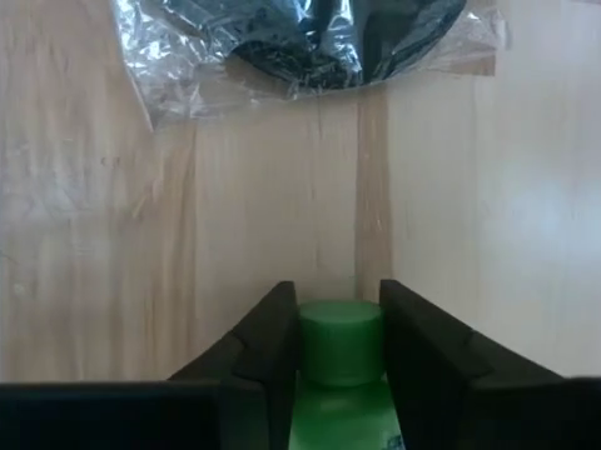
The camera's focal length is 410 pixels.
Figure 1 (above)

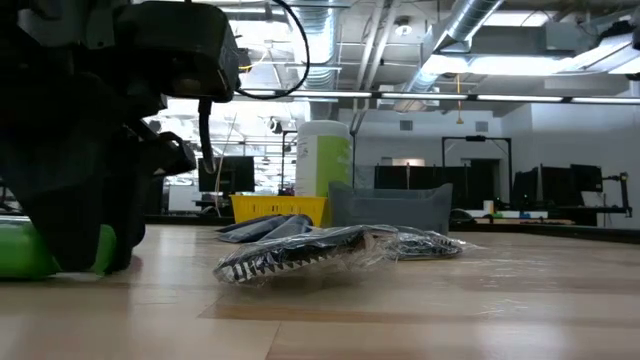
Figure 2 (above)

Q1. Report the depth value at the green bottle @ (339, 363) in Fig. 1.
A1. 3.5 inches

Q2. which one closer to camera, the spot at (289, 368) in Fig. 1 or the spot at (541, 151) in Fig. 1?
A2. the spot at (289, 368) in Fig. 1

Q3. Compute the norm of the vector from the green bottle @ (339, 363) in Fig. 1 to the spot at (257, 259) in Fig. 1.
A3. 1.6 inches

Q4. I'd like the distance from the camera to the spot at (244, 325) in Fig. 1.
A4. 3.1 inches

